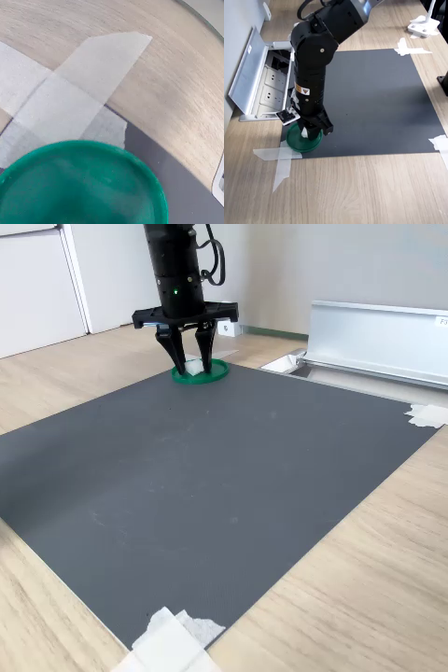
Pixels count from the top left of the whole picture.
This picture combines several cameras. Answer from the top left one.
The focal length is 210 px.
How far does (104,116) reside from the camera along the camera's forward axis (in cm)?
9.9

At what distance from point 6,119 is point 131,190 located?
6.7cm

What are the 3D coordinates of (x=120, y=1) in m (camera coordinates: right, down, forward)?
(0.012, -0.088, 0.130)

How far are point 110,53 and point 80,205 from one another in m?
0.08

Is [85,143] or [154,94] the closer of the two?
[85,143]

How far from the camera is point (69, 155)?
0.09 meters

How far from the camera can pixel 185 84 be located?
0.12 metres

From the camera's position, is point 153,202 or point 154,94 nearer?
point 153,202

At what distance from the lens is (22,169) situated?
0.08 m

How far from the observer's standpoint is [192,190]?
99 mm

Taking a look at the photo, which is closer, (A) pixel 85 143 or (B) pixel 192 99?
(A) pixel 85 143

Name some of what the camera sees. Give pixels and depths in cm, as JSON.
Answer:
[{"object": "green lid", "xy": [76, 187], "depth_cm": 8.5}]

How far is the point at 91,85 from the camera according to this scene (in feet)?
0.34

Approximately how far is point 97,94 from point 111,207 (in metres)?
0.05

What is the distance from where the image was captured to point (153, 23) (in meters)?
0.13

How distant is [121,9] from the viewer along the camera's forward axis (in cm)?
12.6

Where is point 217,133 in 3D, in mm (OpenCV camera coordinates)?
(72, 11, 114)

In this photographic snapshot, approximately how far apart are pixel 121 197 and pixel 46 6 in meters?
0.12
